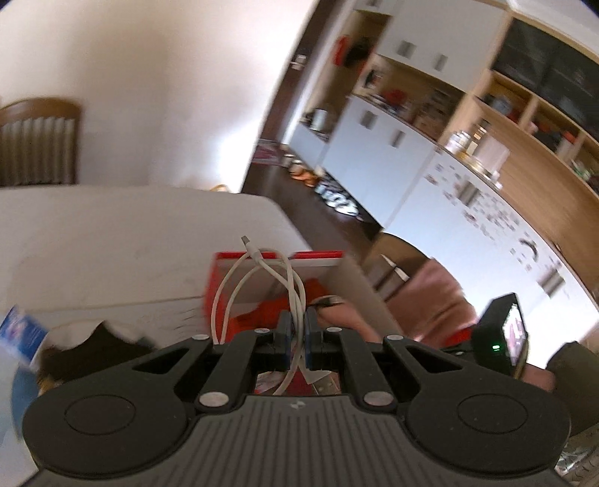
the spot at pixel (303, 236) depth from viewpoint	79.9 inches
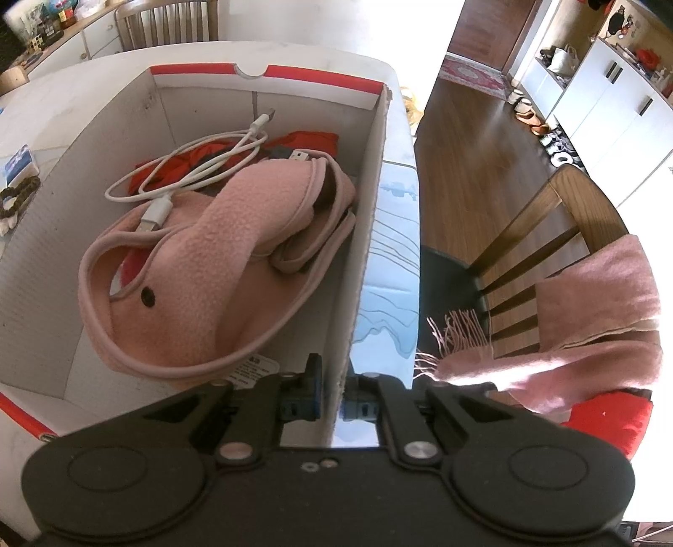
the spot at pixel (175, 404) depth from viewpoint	2.8 inches
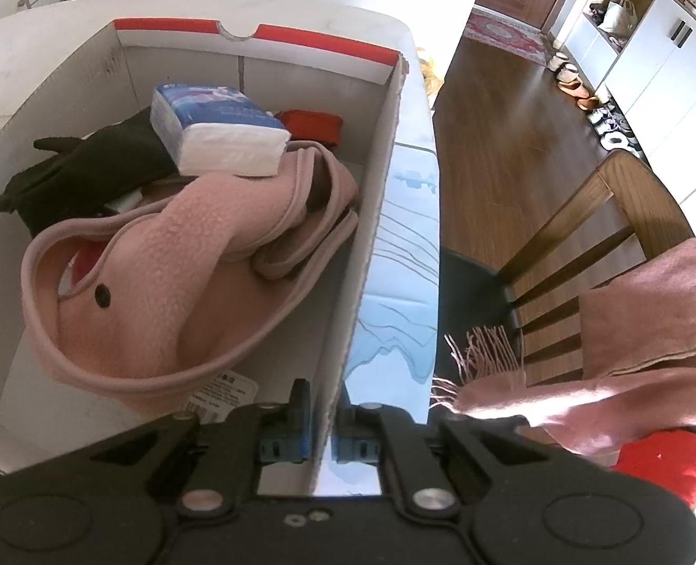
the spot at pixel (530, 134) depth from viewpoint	63.9 inches
